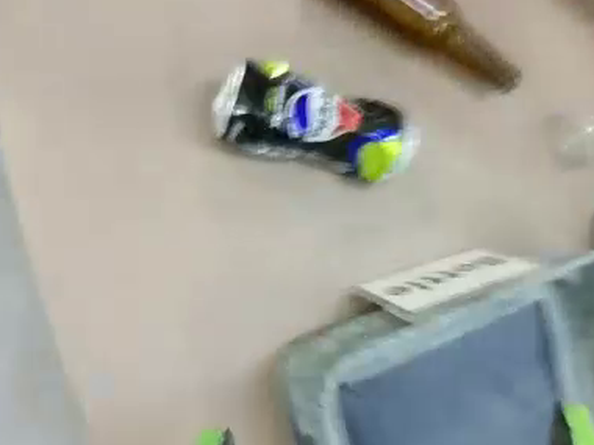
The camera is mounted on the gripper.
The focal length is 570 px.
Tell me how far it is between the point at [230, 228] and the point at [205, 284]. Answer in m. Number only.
0.042
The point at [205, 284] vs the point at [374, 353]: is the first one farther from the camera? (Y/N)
Y
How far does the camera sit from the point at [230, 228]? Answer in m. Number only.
0.385
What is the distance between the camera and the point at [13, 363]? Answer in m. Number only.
1.052
